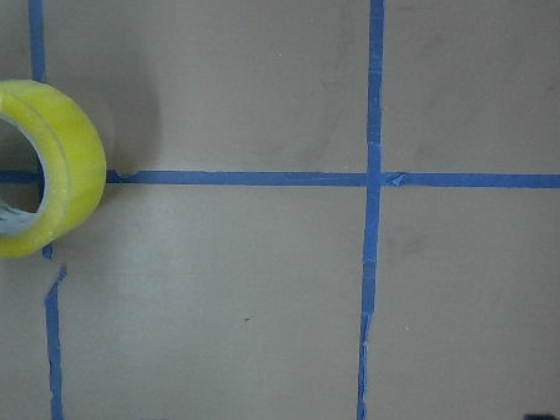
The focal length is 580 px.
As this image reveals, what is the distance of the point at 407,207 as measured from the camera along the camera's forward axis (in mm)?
427

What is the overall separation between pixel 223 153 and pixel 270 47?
8.3 cm

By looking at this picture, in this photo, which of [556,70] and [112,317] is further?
[112,317]

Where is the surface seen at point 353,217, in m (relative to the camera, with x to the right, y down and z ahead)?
(0.055, 0.006, 0.431)

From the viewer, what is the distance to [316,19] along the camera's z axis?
16.19 inches

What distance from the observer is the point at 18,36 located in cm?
42.6

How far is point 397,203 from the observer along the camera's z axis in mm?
427

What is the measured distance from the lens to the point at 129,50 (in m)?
0.42

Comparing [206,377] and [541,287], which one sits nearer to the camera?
[541,287]

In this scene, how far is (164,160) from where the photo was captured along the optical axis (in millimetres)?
433

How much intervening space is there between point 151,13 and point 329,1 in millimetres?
126

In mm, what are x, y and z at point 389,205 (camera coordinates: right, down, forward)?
(81, -4, 428)

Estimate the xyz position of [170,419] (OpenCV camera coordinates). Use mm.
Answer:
(-88, 168, 464)

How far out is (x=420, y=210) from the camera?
1.400 feet

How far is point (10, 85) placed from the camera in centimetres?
36.4

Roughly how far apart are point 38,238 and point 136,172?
9.3 centimetres

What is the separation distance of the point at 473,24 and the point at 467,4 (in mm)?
14

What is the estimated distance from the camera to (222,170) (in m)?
0.43

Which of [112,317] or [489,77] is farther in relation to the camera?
[112,317]

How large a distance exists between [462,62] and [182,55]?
19.9 centimetres

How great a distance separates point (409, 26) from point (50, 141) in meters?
0.25
